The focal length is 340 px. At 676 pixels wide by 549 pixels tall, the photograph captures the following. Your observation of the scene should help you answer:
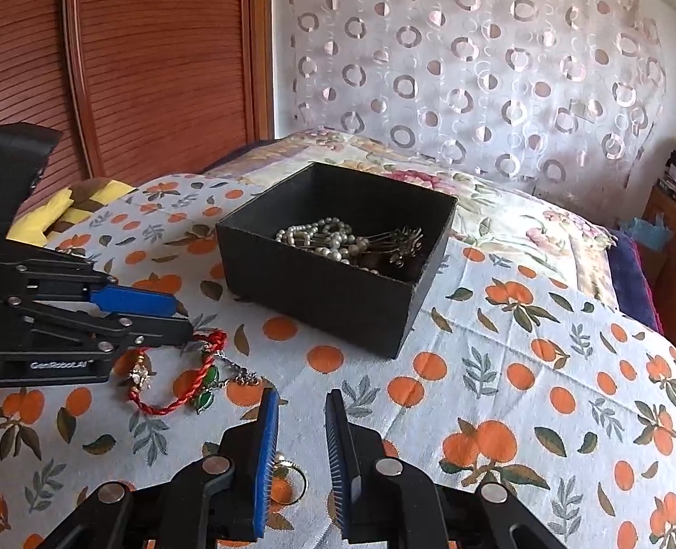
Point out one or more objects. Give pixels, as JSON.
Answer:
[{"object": "ring", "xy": [290, 478]}]

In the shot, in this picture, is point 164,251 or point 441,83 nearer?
point 164,251

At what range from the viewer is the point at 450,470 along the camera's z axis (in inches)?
5.63

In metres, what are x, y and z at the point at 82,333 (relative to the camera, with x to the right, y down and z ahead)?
(-0.117, 0.024, 0.124)

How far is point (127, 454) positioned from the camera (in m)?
0.134

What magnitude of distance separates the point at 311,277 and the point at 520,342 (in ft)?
0.497

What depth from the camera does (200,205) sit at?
348 millimetres

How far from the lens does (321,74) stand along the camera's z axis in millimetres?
1954

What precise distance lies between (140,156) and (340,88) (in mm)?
1508

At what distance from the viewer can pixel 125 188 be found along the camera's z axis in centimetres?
56.3

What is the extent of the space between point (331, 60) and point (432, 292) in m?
2.136

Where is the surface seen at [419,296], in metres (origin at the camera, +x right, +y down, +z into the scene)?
(0.046, 0.012, 0.189)

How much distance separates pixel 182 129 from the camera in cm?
98.1

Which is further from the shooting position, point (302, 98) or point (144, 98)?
point (302, 98)

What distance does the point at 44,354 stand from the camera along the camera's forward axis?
95mm

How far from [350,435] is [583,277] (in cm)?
99.5

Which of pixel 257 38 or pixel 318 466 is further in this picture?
pixel 257 38

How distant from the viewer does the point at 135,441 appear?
0.140 m
